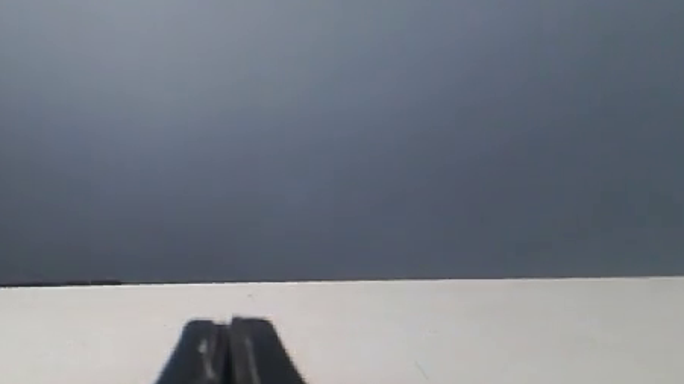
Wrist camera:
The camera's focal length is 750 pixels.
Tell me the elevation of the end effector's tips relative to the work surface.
312 mm
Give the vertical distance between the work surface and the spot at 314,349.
0 mm
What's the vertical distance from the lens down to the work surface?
382 mm
